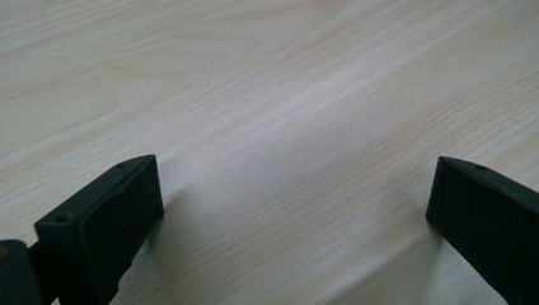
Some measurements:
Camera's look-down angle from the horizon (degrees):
65
